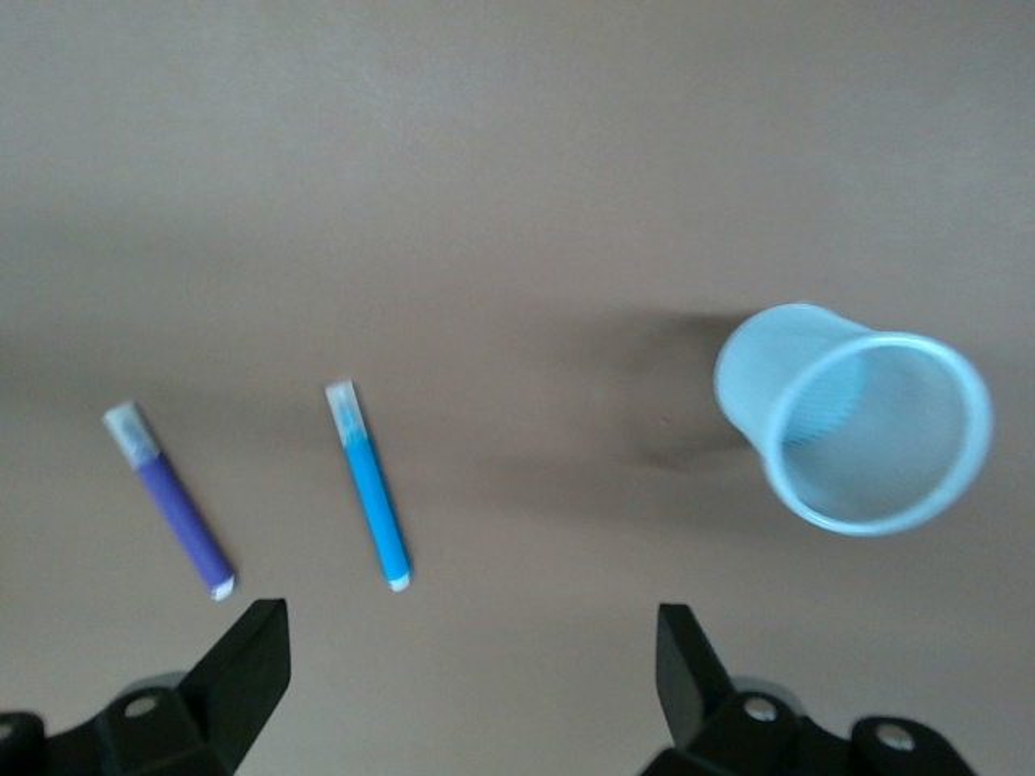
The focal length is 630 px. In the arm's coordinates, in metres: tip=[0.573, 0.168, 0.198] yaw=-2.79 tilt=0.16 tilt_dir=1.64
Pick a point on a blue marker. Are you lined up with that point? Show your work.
Blue marker: at (123, 421)
Going straight down, the gripper lands at: (514, 401)
Error right in the image: about -0.230 m
Error up in the image: about -0.011 m
Image right, in the arm's axes = (cos(yaw), sin(yaw)) = (cos(-2.79), sin(-2.79)) = (-0.939, -0.344)
Image up, in the arm's axes = (-sin(yaw), cos(yaw)) = (0.344, -0.939)
Move = error right * image right + error up * image up = -0.230 * (-0.939, -0.344) + (-0.011) * (0.344, -0.939) = (0.212, 0.089) m
Goal = tip + move = (0.573, 0.168) + (0.212, 0.089) = (0.785, 0.257) m
Distance to move = sqrt(0.212^2 + 0.089^2) = 0.230 m
Lined up (within 0.02 m)? 0.230 >= 0.02, so no
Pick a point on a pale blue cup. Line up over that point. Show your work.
Pale blue cup: at (867, 424)
Going straight down, the gripper lands at: (514, 401)
Error right in the image: about 0.188 m
Error up in the image: about -0.005 m
Image right, in the arm's axes = (cos(yaw), sin(yaw)) = (cos(-2.79), sin(-2.79)) = (-0.939, -0.344)
Image up, in the arm's axes = (-sin(yaw), cos(yaw)) = (0.344, -0.939)
Move = error right * image right + error up * image up = 0.188 * (-0.939, -0.344) + (-0.005) * (0.344, -0.939) = (-0.178, -0.060) m
Goal = tip + move = (0.573, 0.168) + (-0.178, -0.060) = (0.395, 0.108) m
Distance to move = sqrt((-0.178)^2 + (-0.060)^2) = 0.188 m
Lined up before moving (within 0.02 m)? 0.188 >= 0.02, so no
